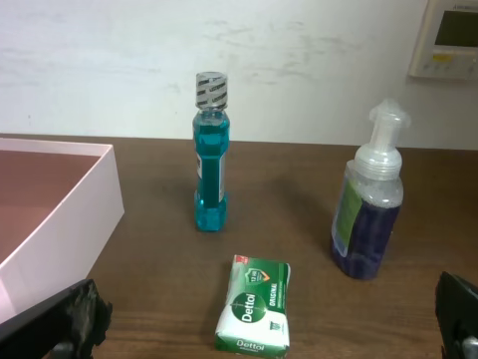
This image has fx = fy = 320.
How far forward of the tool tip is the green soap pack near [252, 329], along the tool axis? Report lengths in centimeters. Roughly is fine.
That'd be 10 centimeters.
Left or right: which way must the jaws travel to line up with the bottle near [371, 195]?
Right, that's it.
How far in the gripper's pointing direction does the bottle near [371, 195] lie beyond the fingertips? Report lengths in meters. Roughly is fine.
Roughly 0.19 meters.
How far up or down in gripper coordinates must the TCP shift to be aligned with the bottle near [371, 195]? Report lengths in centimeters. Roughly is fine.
The gripper should go 7 centimeters down.
